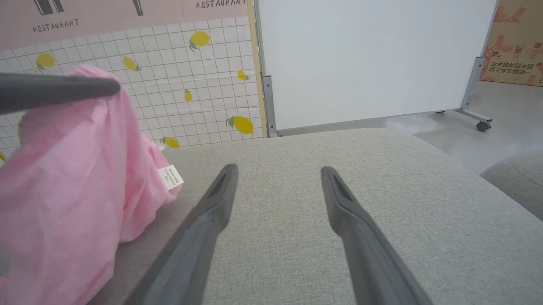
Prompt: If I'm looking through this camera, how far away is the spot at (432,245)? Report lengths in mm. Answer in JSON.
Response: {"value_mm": 196}

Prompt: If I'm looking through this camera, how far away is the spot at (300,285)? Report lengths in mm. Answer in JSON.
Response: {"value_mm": 176}

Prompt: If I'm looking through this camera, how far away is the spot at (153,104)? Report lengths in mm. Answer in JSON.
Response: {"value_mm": 852}

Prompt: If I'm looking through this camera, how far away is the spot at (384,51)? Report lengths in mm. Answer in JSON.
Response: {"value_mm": 989}

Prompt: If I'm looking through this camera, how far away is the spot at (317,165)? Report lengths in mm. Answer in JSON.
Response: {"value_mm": 326}

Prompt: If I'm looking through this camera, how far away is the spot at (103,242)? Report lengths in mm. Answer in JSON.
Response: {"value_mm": 150}

